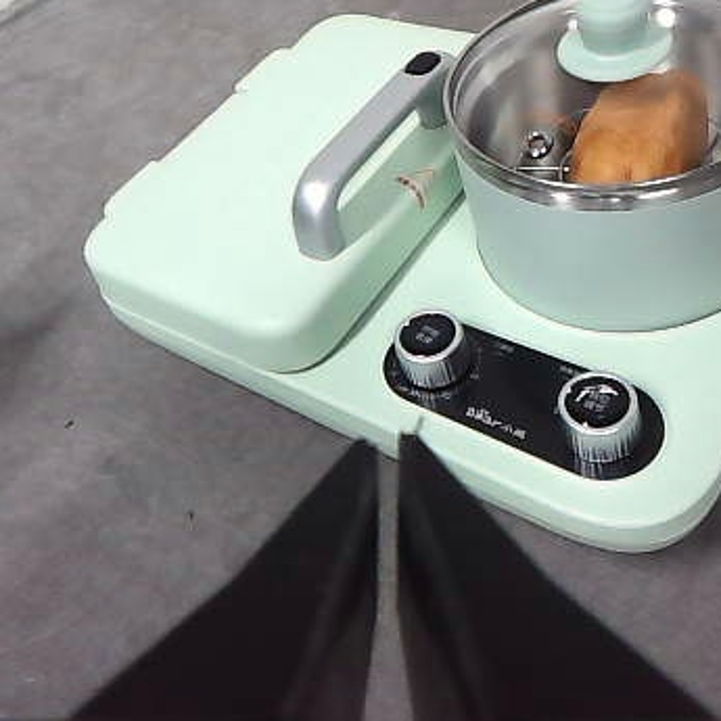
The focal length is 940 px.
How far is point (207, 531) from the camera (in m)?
0.475
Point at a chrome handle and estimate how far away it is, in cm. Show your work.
Location: (414, 88)
Endpoints: (296, 243), (446, 55)
Span in pixels = √((446 - 296)² + (243 - 55)²) = 241 px
Actual span ≈ 13.0 cm
Distance = focal length × actual span / span in pixels = 940 × 13.0 / 241 = 50.7 cm
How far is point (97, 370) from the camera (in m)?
0.572
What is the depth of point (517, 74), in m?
0.462
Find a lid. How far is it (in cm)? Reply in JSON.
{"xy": [521, 90], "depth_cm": 46.2}
